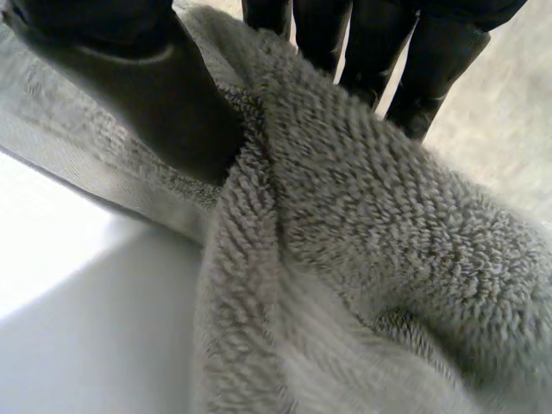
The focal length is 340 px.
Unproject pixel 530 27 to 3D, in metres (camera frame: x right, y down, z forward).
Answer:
(0.319, -0.219, 0.418)

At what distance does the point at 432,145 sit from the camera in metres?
0.511

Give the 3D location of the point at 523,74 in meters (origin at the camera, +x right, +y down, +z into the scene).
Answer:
(0.324, -0.168, 0.436)

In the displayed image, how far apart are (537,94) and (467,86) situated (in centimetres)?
8.2

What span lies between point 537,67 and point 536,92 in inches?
1.20

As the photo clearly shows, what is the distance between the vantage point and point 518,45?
1.405ft

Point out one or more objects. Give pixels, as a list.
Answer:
- table [78,285]

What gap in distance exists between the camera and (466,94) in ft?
1.544

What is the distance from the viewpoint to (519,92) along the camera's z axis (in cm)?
44.4

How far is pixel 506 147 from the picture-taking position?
18.52 inches

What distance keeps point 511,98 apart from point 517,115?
24 millimetres

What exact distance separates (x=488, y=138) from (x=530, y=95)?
69 millimetres

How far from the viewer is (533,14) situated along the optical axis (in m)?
0.413

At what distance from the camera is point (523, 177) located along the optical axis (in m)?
0.472

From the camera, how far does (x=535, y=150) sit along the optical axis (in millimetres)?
457
